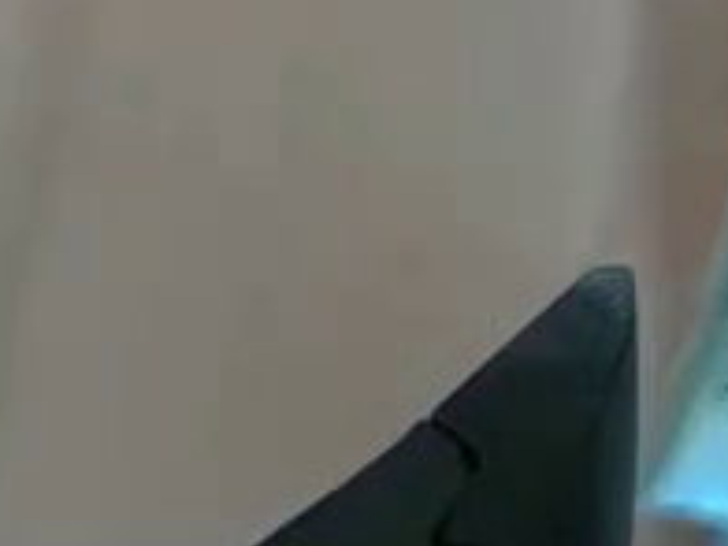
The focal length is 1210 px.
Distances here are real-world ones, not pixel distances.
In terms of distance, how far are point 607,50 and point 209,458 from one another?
0.221 ft

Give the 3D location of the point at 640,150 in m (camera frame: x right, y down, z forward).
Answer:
(0.035, -0.015, 0.147)

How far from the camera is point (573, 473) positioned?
2.76 inches

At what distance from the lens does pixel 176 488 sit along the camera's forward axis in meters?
0.148

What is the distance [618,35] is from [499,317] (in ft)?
0.126

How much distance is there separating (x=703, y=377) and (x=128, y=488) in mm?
67

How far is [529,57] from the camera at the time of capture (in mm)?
148

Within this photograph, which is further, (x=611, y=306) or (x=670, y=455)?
(x=670, y=455)

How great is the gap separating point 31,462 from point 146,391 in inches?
0.55

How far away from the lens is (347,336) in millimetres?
148

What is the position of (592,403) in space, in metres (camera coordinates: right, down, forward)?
(0.015, 0.009, 0.079)

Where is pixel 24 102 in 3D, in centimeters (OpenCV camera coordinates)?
(-3.8, -2.0, 15.1)

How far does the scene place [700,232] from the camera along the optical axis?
0.480 feet

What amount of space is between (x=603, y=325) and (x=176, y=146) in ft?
0.236

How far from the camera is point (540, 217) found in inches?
5.80

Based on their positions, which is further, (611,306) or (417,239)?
(417,239)

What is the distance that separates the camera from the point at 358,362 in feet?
0.484

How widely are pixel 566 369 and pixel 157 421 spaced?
2.93 inches

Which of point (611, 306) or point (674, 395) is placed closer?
point (611, 306)

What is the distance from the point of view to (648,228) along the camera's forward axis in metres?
0.147

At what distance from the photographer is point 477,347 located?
14.7cm
